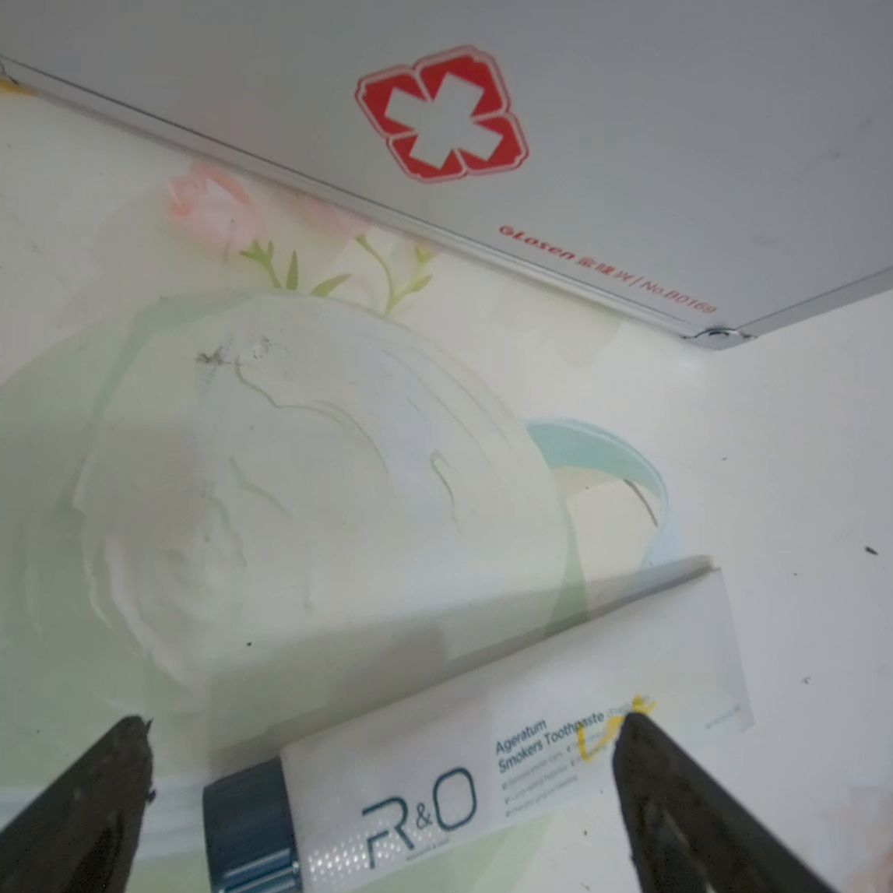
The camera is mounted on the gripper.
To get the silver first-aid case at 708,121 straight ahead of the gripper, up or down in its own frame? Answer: Up
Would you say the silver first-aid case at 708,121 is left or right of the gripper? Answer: Right
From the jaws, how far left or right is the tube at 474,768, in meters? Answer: Right 0.02 meters
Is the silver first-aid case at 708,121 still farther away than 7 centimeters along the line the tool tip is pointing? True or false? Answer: False
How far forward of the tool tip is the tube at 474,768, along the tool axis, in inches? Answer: 1 inch
